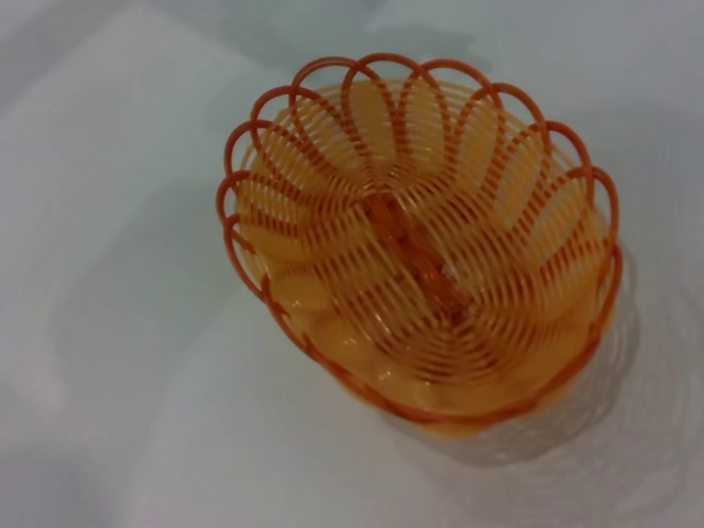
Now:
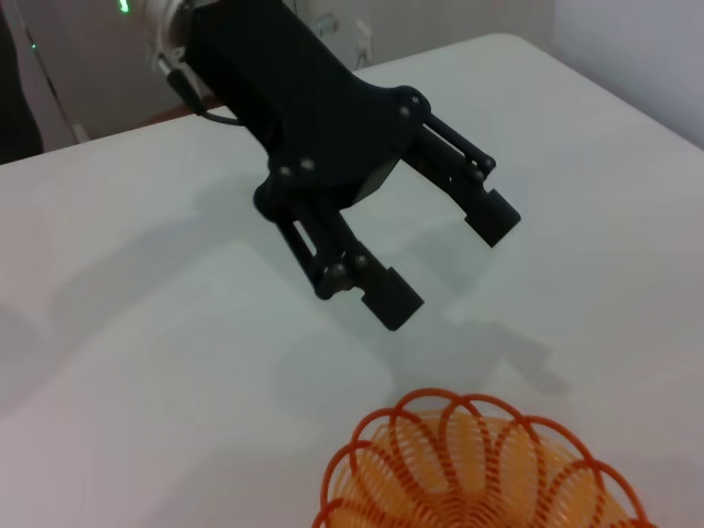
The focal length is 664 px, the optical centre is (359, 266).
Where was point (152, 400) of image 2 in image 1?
[63, 169]
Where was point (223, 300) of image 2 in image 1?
[120, 70]
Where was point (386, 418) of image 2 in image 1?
[285, 97]
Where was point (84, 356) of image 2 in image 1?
out of view
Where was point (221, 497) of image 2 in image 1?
[148, 232]
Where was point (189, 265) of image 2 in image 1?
[78, 46]
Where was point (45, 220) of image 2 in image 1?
out of view
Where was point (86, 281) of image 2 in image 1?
out of view
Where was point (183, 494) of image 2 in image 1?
[109, 237]
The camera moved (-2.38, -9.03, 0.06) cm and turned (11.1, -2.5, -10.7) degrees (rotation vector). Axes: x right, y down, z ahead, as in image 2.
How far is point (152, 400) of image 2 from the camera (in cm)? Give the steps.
Same point in image 1: (63, 169)
Lens distortion: small
Without the rotation = (63, 169) rotated by (-11.1, 2.5, 10.7) degrees = (112, 249)
Shift in y = 249 - 400 = -151 px
Pixels from centre = 249 - 266 = -17 px
Depth = (focal length × move down - pixels from centre × move ahead) / shift = (664 × (-9.03) - (-17) × 0.06) / (-151) = (-5995.92 - (-1.02)) / (-151) = -5994.9 / (-151) = 39.7 cm
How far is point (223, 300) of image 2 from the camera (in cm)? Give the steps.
Same point in image 1: (120, 70)
Lens distortion: small
Without the rotation = (120, 70) rotated by (-11.1, 2.5, 10.7) degrees = (188, 169)
Shift in y = 169 - 300 = -131 px
Pixels from centre = 169 - 266 = -97 px
Depth = (focal length × move down - pixels from centre × move ahead) / shift = (664 × (-9.03) - (-97) × 0.06) / (-131) = (-5995.92 - (-5.82)) / (-131) = -5990.1 / (-131) = 45.7 cm
